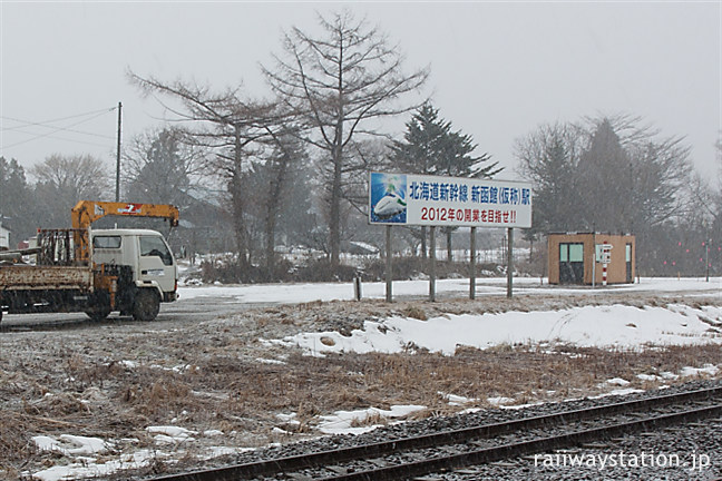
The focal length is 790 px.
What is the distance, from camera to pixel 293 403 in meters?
10.1

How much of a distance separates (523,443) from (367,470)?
70.3 inches

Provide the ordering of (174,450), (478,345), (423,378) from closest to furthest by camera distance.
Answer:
(174,450) < (423,378) < (478,345)

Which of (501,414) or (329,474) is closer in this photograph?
(329,474)

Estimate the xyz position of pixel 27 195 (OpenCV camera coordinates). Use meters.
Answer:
(-33.09, -4.47, 77.88)

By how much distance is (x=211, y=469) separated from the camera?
21.6 ft

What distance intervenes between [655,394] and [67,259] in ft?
47.7

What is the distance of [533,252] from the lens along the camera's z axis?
61.9 metres

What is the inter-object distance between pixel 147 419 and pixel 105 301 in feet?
37.2

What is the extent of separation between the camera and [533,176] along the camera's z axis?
7219 cm

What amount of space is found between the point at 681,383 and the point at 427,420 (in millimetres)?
5510

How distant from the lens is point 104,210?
67.8 ft

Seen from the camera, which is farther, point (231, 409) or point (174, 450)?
point (231, 409)

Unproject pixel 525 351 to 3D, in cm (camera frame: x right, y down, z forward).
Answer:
(335, 226, 1602)

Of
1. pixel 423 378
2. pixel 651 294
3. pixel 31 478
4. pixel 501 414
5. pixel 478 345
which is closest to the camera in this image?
pixel 31 478

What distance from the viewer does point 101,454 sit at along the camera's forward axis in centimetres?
758

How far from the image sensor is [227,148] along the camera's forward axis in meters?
45.8

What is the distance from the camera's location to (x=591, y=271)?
124 feet

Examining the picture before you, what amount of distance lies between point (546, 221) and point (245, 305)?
45693 mm

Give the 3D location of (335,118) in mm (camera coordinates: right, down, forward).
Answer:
(-1486, -7234, 46562)

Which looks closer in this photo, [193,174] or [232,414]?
[232,414]

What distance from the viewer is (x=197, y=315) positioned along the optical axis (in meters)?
22.0

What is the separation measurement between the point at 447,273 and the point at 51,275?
3324cm
